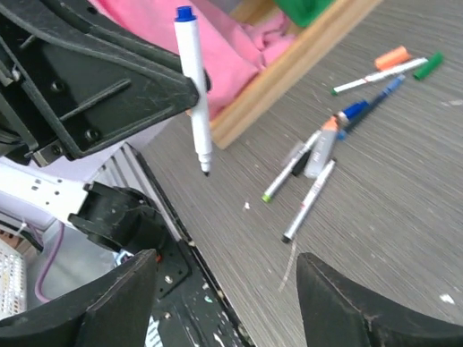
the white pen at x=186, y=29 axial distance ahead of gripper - 78 millimetres
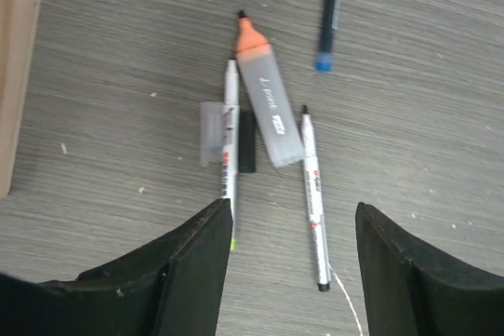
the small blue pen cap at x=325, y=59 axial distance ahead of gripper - 128 millimetres
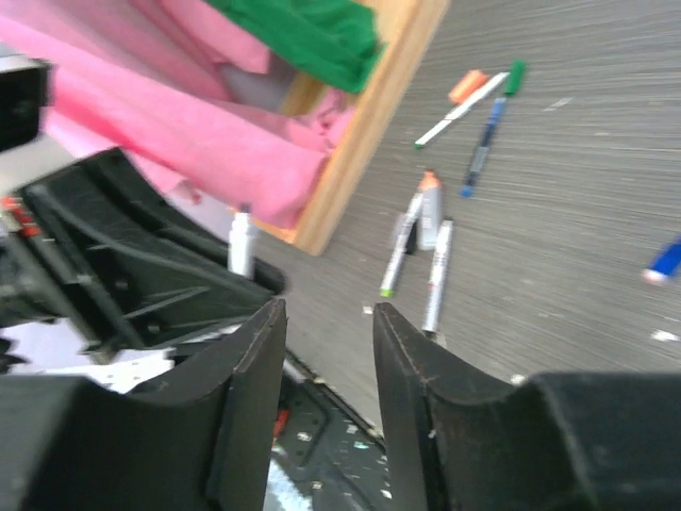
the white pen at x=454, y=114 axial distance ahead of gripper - 366 millimetres
